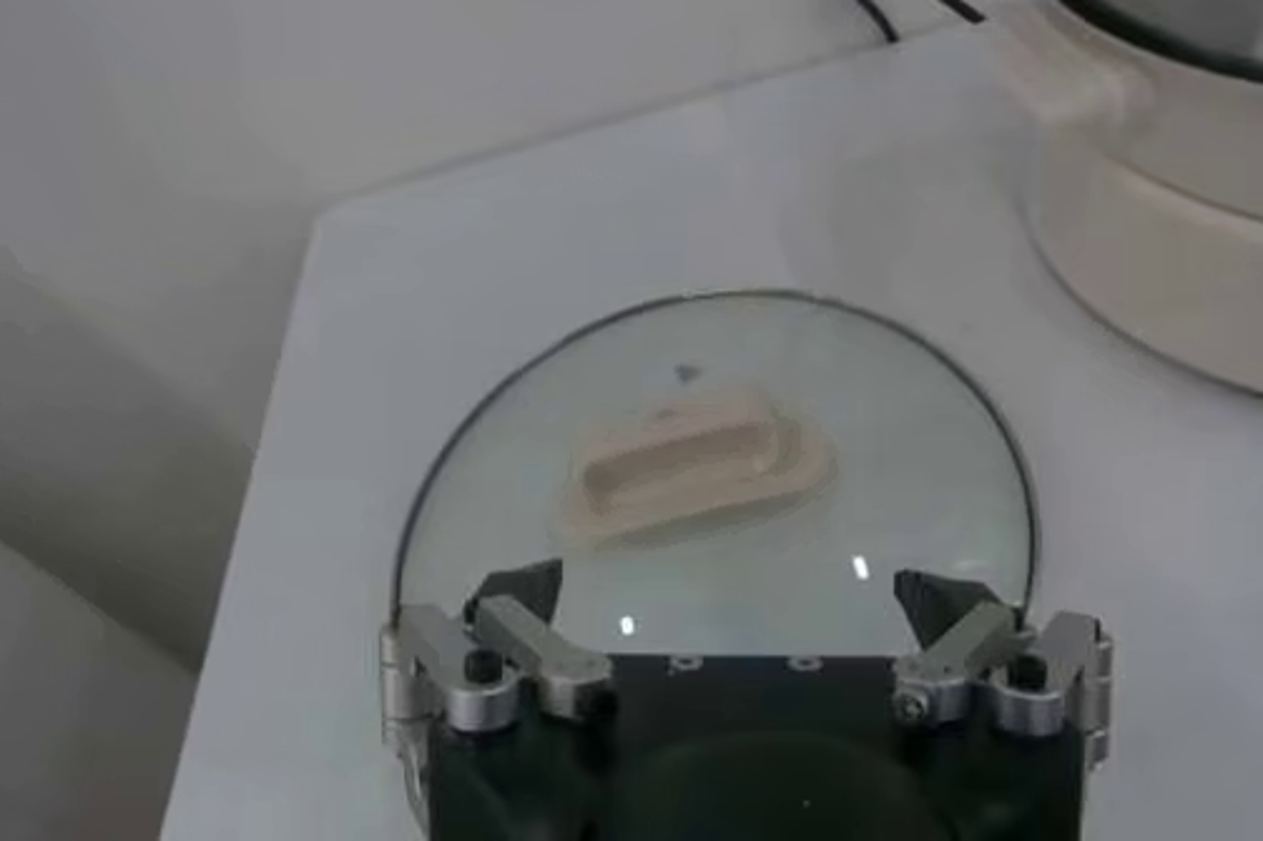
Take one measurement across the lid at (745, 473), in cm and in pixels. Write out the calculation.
True size ≈ 27.3 cm
Opposite edges: (430, 473), (1023, 473)
Size in pixels = 1023 - 430 = 593 px
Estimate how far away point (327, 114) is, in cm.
56.3
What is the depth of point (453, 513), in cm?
38.8
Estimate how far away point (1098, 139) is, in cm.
32.8
